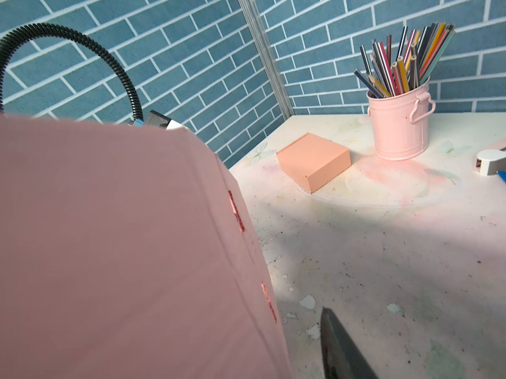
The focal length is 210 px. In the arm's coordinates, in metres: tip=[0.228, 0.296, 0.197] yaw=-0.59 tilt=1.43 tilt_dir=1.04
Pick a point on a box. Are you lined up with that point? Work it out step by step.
Box: at (314, 159)
Going straight down, the gripper lands: below the picture
Gap right in the picture ≈ 0.036 m
Gap up in the picture ≈ 0.358 m
Picture right, in the arm's axes = (cos(yaw), sin(yaw)) = (cos(-0.59), sin(-0.59)) = (0.831, -0.556)
Picture up, in the arm's axes = (-sin(yaw), cos(yaw)) = (0.556, 0.831)
Move = gap right × picture right + gap up × picture up = 0.036 × (0.831, -0.556) + 0.358 × (0.556, 0.831) = (0.229, 0.277) m
Target = tip + move = (0.228, 0.296) + (0.229, 0.277) = (0.457, 0.573) m
Distance to move = √(0.229² + 0.277²) = 0.359 m
Lined up (within 0.02 m)? 0.359 ≥ 0.02, so no
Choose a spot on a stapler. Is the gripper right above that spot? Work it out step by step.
Stapler: at (502, 157)
Going straight down, the gripper lands: below the picture
Gap right in the picture ≈ 0.272 m
Gap up in the picture ≈ 0.217 m
Picture right, in the arm's axes = (cos(yaw), sin(yaw)) = (cos(-0.59), sin(-0.59)) = (0.831, -0.556)
Picture up, in the arm's axes = (-sin(yaw), cos(yaw)) = (0.556, 0.831)
Move = gap right × picture right + gap up × picture up = 0.272 × (0.831, -0.556) + 0.217 × (0.556, 0.831) = (0.347, 0.029) m
Target = tip + move = (0.228, 0.296) + (0.347, 0.029) = (0.575, 0.325) m
Distance to move = √(0.347² + 0.029²) = 0.348 m
Lined up (within 0.02 m)? 0.348 ≥ 0.02, so no
